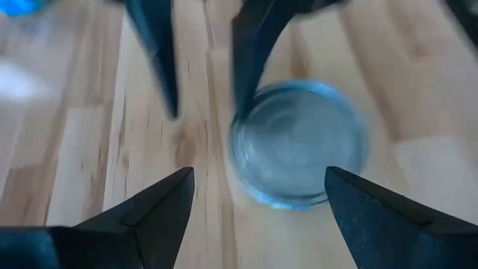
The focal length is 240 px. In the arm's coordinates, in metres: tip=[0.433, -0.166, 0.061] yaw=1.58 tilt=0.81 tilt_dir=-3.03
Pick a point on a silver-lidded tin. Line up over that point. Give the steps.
Silver-lidded tin: pixel (299, 135)
Going straight down, the gripper lands at: (265, 196)
Offset right in the image ≈ 0.024 m
Offset up in the image ≈ 0.039 m
Image right, in the arm's axes = (cos(yaw), sin(yaw)) = (cos(1.58), sin(1.58)) = (-0.009, 1.000)
Image up, in the arm's axes = (-sin(yaw), cos(yaw)) = (-1.000, -0.009)
Move = offset right × image right + offset up × image up = 0.024 × (-0.009, 1.000) + 0.039 × (-1.000, -0.009) = (-0.039, 0.024) m
Goal = tip + move = (0.433, -0.166) + (-0.039, 0.024) = (0.394, -0.142) m
Distance to move = √((-0.039)² + 0.024²) = 0.046 m
Lined up before the move (within 0.02 m)? 0.046 ≥ 0.02, so no
